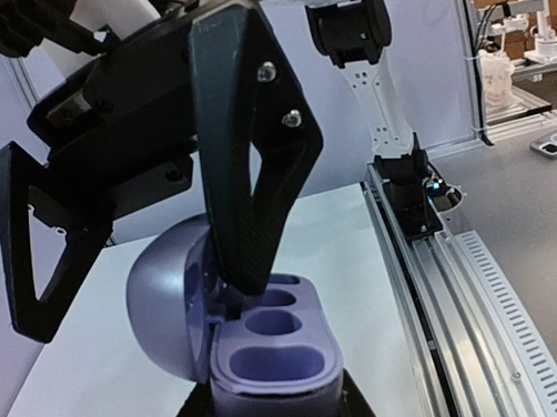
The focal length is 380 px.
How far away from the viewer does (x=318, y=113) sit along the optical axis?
0.824m

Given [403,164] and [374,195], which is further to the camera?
[374,195]

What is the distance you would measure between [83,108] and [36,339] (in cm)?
9.3

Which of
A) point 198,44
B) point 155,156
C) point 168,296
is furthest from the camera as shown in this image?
point 155,156

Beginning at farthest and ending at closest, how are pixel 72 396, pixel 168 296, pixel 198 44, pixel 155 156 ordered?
1. pixel 72 396
2. pixel 155 156
3. pixel 198 44
4. pixel 168 296

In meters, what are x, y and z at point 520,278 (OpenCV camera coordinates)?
(0.346, 0.105, 0.460)

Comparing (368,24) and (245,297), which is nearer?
(245,297)

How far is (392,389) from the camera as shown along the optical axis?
40.4 centimetres

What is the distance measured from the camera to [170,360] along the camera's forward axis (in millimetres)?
78

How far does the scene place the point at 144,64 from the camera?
0.115 meters

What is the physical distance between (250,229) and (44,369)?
745 mm

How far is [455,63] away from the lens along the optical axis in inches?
29.24

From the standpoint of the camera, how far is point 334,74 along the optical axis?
0.775 meters

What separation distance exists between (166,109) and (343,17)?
355 mm

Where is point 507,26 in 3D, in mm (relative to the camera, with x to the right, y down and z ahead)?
(762, -592, 988)

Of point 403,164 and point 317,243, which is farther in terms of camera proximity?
point 317,243

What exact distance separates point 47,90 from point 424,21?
35.60 inches

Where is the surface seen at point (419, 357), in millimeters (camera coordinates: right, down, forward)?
(177, 189, 428)

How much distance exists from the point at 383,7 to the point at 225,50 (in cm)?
41.3

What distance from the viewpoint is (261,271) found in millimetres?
92

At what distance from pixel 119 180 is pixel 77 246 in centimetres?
3.6

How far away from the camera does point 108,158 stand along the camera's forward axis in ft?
0.505

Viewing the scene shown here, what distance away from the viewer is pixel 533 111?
841 millimetres
